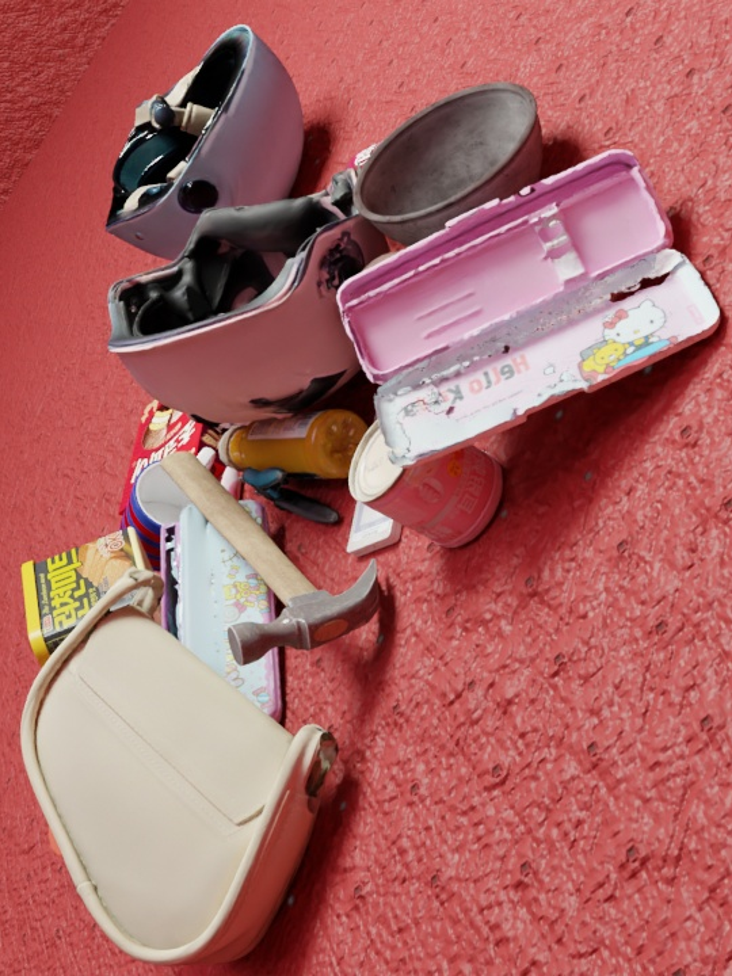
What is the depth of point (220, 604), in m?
0.927
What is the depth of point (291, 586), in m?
0.918
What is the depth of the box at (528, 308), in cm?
74.3
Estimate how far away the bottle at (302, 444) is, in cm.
101.1
